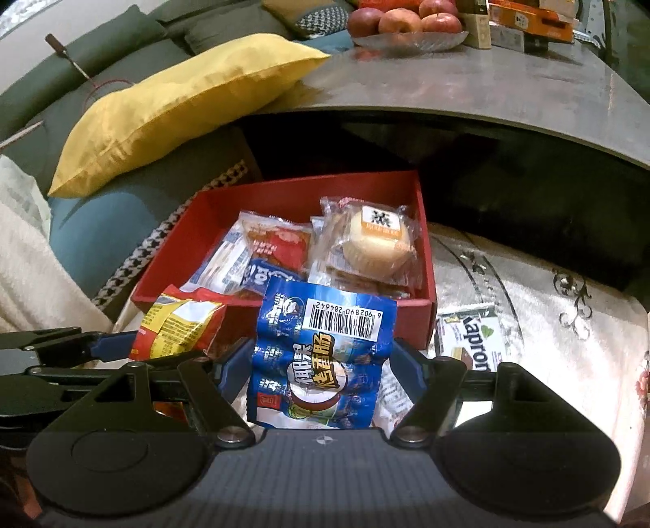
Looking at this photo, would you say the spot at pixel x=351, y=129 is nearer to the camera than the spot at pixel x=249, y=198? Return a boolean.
true
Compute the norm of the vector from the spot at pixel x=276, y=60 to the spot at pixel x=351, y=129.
4.6 in
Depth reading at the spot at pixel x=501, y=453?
1.7 in
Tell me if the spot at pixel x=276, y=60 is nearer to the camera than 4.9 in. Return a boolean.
false
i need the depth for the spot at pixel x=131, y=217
13.0 in
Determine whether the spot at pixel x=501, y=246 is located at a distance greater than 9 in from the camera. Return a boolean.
true
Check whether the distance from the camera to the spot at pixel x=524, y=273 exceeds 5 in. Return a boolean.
true
